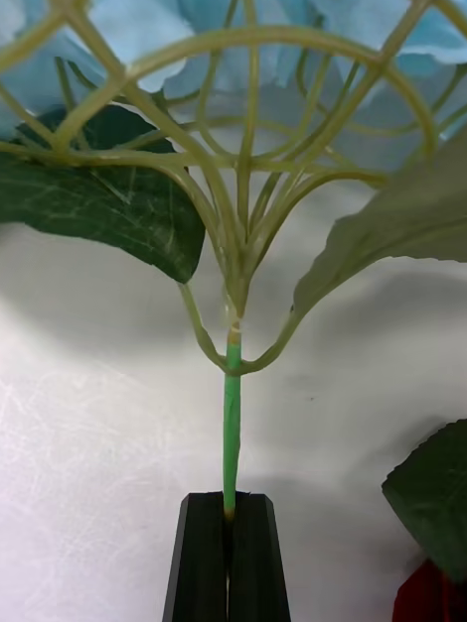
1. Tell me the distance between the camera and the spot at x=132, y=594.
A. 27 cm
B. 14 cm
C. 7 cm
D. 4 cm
B
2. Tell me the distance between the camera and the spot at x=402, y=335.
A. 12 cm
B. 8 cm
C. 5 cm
A
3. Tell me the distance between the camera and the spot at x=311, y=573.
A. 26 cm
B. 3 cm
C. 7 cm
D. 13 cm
D
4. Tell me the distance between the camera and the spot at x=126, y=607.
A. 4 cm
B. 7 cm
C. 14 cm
C
